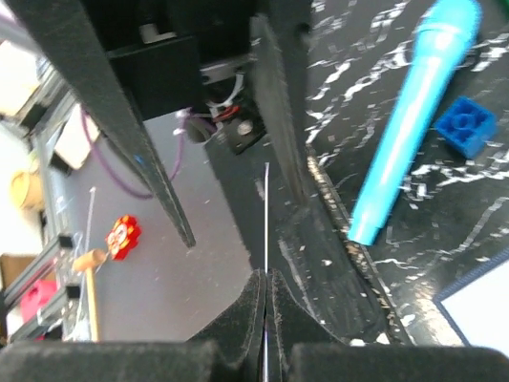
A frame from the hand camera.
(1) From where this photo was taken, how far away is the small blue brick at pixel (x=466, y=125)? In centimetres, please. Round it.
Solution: 31 cm
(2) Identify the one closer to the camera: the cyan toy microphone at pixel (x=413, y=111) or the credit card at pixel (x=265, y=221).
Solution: The cyan toy microphone
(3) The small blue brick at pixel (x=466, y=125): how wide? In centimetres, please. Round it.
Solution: 4 cm
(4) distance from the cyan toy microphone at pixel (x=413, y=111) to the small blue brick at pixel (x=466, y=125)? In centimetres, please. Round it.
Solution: 5 cm
